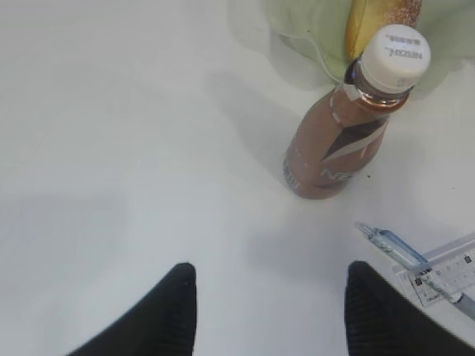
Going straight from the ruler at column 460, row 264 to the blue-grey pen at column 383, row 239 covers 6.6 cm.
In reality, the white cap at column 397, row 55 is 3.0 cm wide.
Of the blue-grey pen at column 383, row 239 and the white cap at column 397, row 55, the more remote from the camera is the blue-grey pen.
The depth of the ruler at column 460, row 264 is 33.5 cm.
